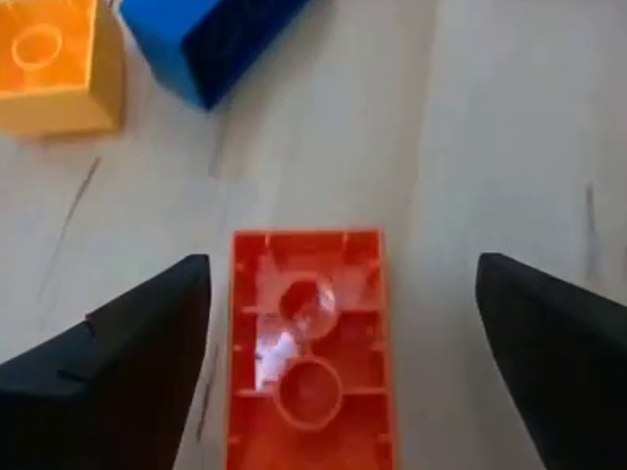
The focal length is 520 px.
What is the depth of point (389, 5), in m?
0.156
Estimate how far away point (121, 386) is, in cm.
6.5
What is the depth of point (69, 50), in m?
0.130
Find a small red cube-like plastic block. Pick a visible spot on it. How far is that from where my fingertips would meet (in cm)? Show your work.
Where the fingertips would meet: pixel (342, 280), depth ≈ 11.0 cm
Small red cube-like plastic block: pixel (310, 386), depth ≈ 9.3 cm
Ahead = object depth - fingertip depth = 9.3 - 11.0 = -1.7 cm
Right of the fingertips ≈ -0.7 cm
Down from the fingertips ≈ 1.6 cm
Total distance = √(ahead² + right² + down²) = √((-1.7)² + (-0.7)² + 1.6²) = 2.4 cm
